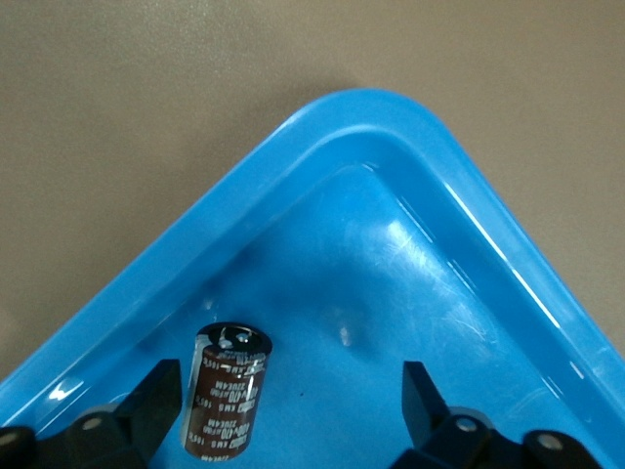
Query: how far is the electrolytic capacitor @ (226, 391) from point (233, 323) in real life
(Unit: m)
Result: That's roughly 0.028 meters.
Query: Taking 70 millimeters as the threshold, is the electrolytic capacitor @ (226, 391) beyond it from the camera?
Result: yes
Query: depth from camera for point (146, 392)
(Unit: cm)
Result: Looks like 12.3 centimeters.
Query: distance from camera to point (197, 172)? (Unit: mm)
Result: It's 152 millimeters away.
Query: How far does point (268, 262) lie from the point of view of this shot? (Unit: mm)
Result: It's roughly 158 millimeters from the lens.
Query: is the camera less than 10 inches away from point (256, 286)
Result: yes
